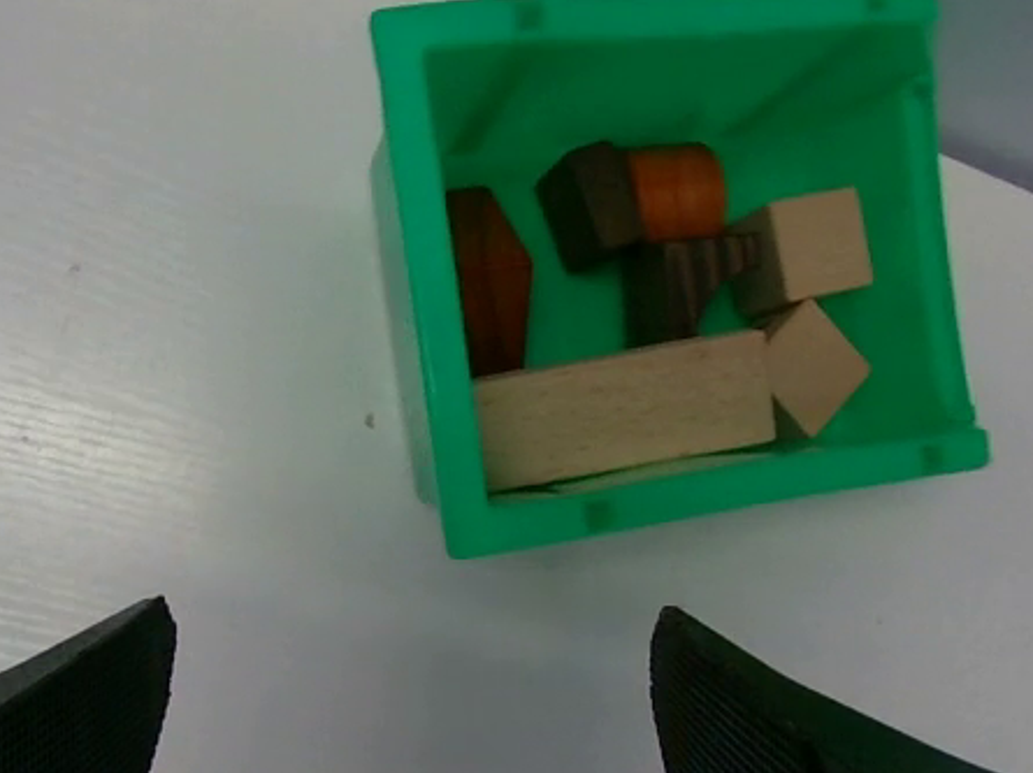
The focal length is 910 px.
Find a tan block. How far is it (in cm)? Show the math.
Pixel: (813, 247)
Endpoints: (784, 201), (809, 295)
Size in pixels = sqrt((809 - 784)**2 + (295 - 201)**2) = 97 px
Actual size ~ 2.8 cm
Depth = focal length * actual size / size in pixels = 910 * 2.8 / 97 = 26.3 cm
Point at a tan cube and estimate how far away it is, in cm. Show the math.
Pixel: (813, 365)
Endpoints: (769, 323), (842, 407)
Size in pixels = sqrt((842 - 769)**2 + (407 - 323)**2) = 111 px
Actual size ~ 3.4 cm
Depth = focal length * actual size / size in pixels = 910 * 3.4 / 111 = 27.9 cm
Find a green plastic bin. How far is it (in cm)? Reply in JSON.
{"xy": [804, 84], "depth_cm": 24.7}
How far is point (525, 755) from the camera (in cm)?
28.2
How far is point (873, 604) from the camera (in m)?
0.305
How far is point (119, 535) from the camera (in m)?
0.258
